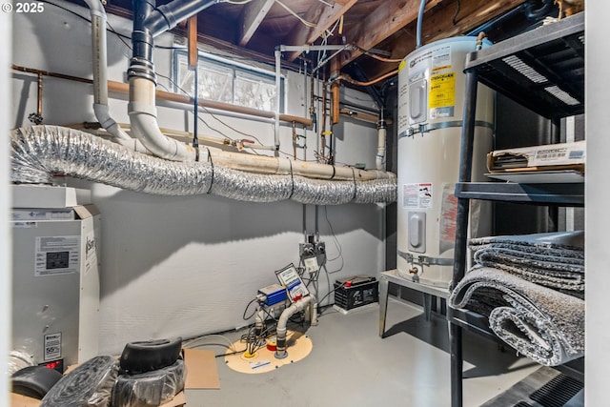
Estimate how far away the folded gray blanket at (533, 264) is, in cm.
69.1
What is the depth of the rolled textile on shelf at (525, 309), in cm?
59.2
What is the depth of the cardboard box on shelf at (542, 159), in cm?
64.3
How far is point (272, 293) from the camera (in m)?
2.106
